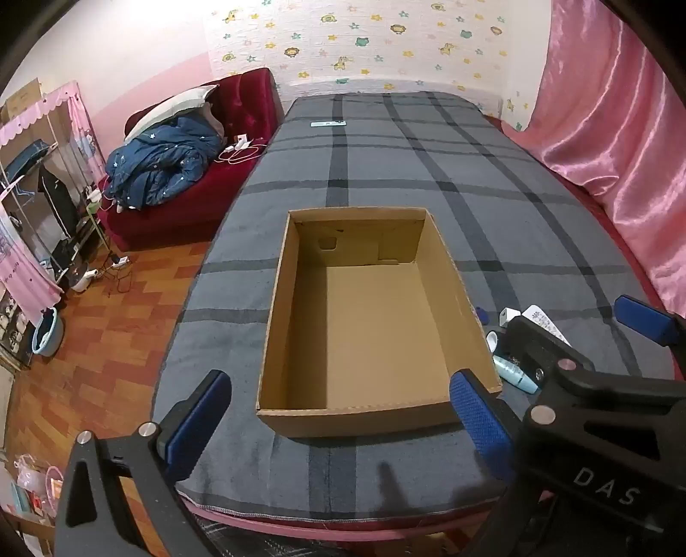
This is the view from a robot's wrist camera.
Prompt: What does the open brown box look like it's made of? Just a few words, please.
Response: Cardboard

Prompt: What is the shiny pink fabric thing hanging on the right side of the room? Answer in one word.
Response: Curtain

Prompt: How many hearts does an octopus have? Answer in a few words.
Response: Three hearts

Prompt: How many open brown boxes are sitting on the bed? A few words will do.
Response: Just one

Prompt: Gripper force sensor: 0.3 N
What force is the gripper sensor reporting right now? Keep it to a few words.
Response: 0.3 N

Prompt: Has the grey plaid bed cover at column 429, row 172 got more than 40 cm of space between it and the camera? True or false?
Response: true

